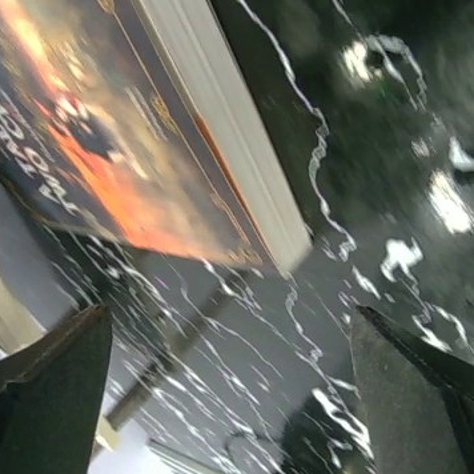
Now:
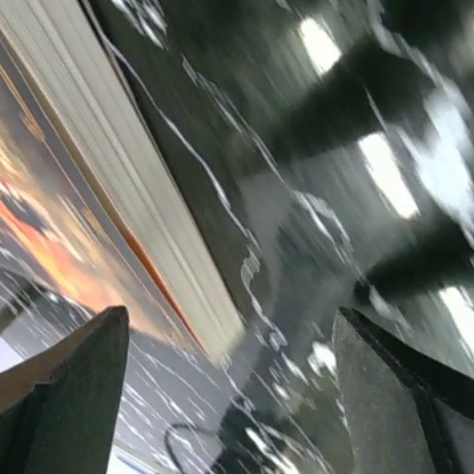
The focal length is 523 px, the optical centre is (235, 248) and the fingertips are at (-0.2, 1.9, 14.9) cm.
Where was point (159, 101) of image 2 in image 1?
out of view
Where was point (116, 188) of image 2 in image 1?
[186, 66]
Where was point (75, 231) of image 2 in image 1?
[142, 135]
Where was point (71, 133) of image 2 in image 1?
[143, 4]
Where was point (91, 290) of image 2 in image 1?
[154, 221]
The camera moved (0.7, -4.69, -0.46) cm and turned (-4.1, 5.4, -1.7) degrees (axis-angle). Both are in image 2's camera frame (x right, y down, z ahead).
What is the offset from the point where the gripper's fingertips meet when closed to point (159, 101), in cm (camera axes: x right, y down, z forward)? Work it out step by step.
In image 1: out of view, so can't triangulate
Depth by eye: about 14.0 cm
Right of the camera = (x - centre x) * depth / focal length = (159 - 235) * 14.0 / 523 = -2.0 cm
Down from the camera = (y - centre y) * depth / focal length = (101 - 248) * 14.0 / 523 = -3.9 cm
From the fingertips = (right, down, depth) - fingertips = (-2.0, -3.9, 14.0) - (-0.2, 1.9, 14.9) = (-1.8, -5.8, -0.9) cm
Would the fingertips close on that exact spot? no
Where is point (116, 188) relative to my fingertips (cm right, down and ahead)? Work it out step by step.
In image 1: (186, 66)
Lens distortion: small
Corrected for the turn = (186, 66) rotated by (4.1, -5.4, 1.7) degrees = (140, 18)
Parallax in y = 18 - 188 = -170 px
Pixels from centre = 18 - 248 = -230 px
Depth = (focal length * move down - pixels from centre * move ahead) / parallax = (523 * (-4.69) - (-230) * (-0.46)) / (-170) = (-2452.87 - 105.8) / (-170) = -2558.67 / (-170) = 15.1 cm
Right of the camera = (x - centre x) * depth / focal length = (116 - 235) * 15.1 / 523 = -3.4 cm
Down from the camera = (y - centre y) * depth / focal length = (188 - 248) * 15.1 / 523 = -1.7 cm
From the fingertips = (right, down, depth) - fingertips = (-3.4, -1.7, 15.1) - (-0.2, 1.9, 14.9) = (-3.2, -3.6, 0.2) cm
Would the fingertips close on that exact spot? no
